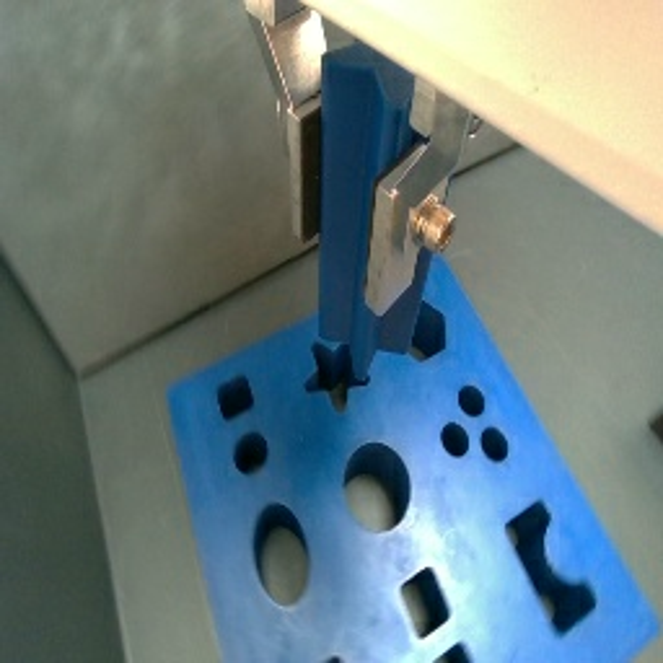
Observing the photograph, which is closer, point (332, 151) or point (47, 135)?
point (332, 151)

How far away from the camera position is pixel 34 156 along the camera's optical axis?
0.30 m

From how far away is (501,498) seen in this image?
0.835 ft

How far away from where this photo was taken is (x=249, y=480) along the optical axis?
0.26 meters

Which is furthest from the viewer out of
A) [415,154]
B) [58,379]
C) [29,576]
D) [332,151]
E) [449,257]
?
[449,257]

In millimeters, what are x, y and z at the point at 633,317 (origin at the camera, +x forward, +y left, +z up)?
(375, -289, 12)

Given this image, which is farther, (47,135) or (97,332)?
(97,332)

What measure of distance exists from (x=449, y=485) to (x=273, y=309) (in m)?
0.19

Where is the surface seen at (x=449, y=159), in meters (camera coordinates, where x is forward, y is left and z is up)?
(0.108, -0.033, 0.035)

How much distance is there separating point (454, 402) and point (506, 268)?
0.553 ft

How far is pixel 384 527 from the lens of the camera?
29.0 cm

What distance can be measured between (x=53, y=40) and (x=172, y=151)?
3.72 inches

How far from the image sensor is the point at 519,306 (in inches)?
14.87

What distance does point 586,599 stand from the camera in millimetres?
237

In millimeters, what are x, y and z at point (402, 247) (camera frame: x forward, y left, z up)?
(112, -22, 18)

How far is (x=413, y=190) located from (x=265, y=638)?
0.659 feet

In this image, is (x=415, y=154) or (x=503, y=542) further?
(x=503, y=542)

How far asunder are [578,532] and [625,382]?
0.513 ft

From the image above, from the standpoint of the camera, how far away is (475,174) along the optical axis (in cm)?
44.9

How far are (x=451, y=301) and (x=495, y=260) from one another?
0.12m

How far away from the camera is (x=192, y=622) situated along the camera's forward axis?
266 mm

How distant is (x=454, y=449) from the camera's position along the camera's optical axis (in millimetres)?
285

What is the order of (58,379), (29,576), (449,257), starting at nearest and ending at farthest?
(29,576) → (58,379) → (449,257)
